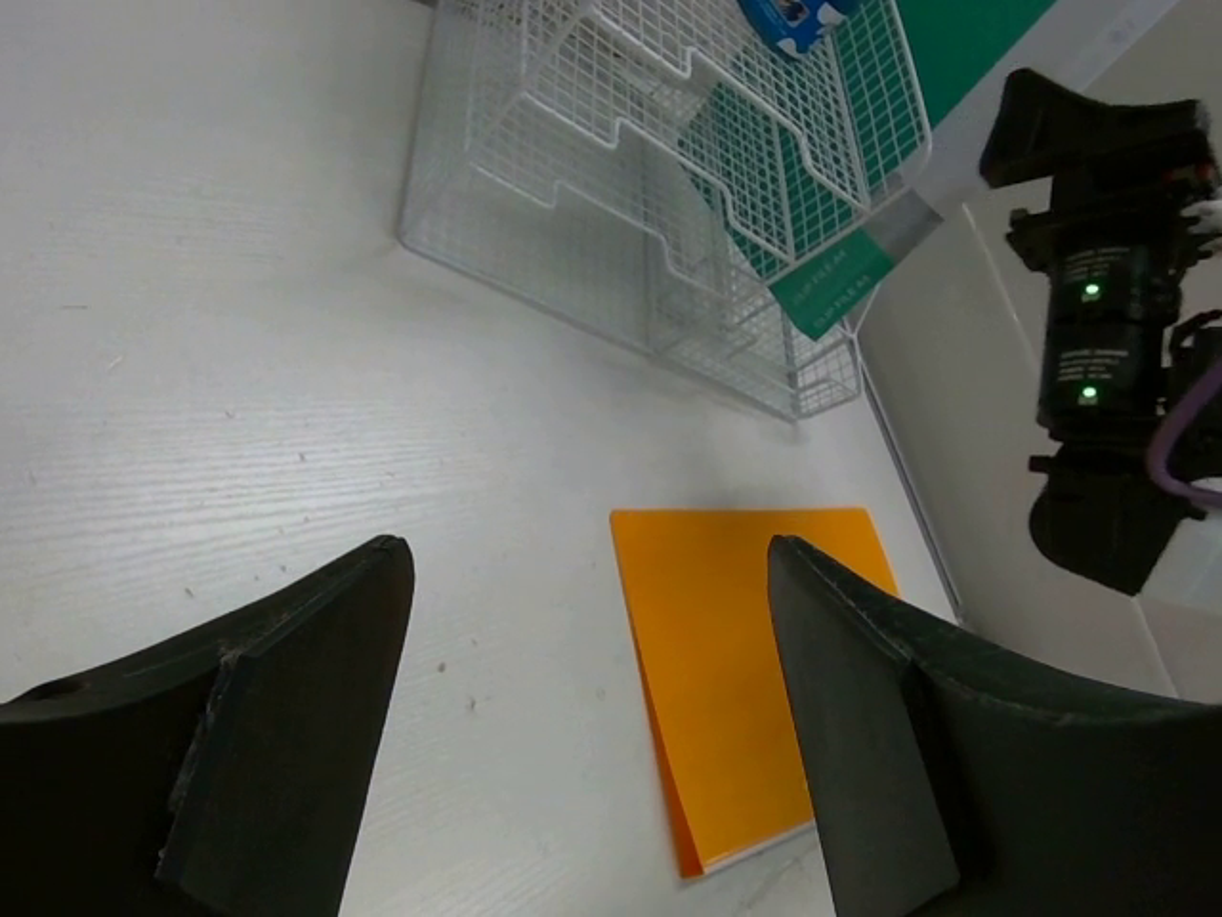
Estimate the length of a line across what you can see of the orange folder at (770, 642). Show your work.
Physical size ≈ 23.5 cm
Edges: (744, 510), (807, 823)
Size in the image = √((807 - 744)² + (823 - 510)²) = 319 px
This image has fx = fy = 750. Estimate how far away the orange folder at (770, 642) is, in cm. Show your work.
Depth = focal length · physical size / size in the image = 750 · 23.5 / 319 = 55.3 cm
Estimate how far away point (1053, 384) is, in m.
0.404
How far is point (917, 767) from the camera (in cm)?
7.6
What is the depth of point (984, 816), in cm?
6.2
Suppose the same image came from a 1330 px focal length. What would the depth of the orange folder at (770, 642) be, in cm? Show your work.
Depth = focal length · physical size / size in the image = 1330 · 23.5 / 319 = 98.0 cm
